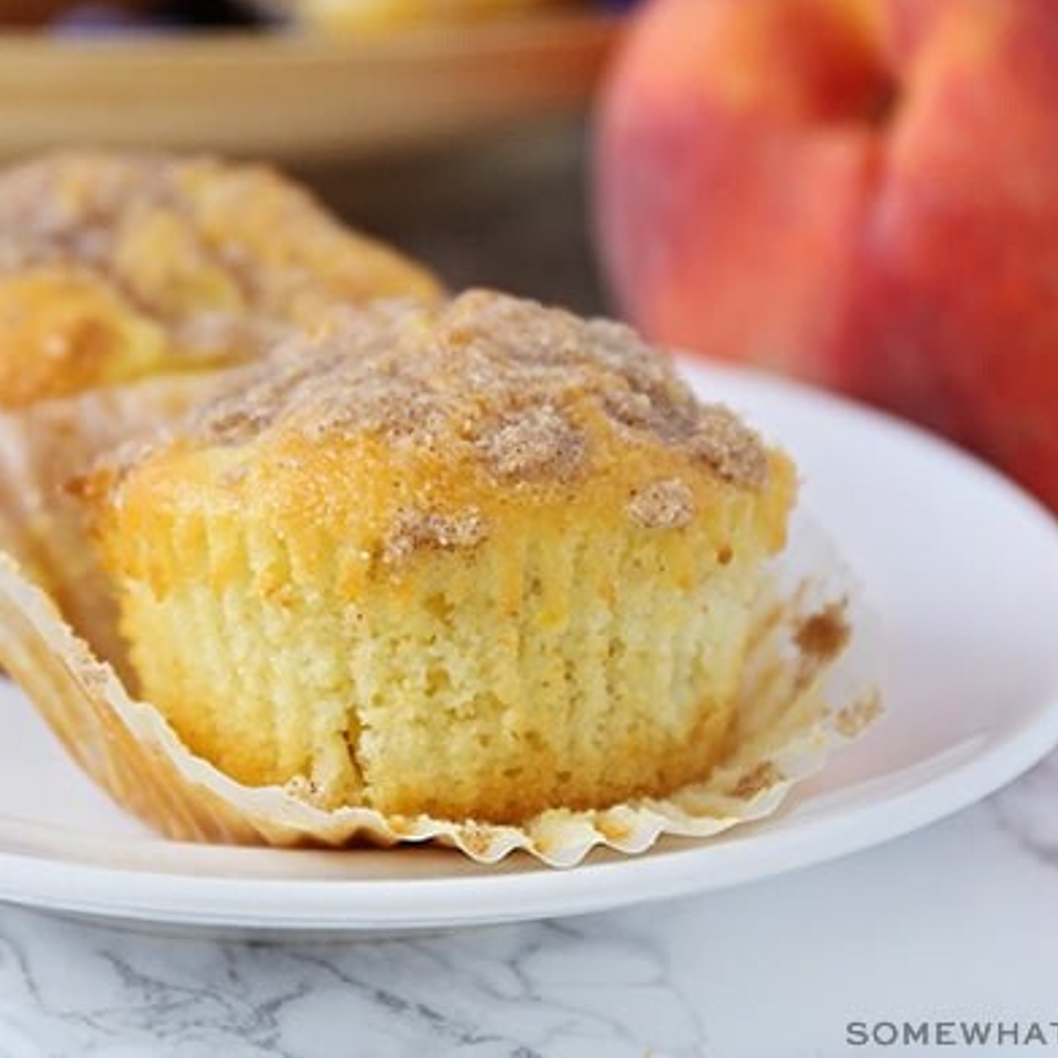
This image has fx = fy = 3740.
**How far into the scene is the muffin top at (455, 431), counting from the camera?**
About 36.1 centimeters.

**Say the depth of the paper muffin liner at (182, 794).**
About 36.8 centimeters.

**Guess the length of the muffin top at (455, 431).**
About 6.7 centimeters.

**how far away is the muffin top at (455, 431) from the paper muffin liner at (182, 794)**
About 4.5 centimeters.

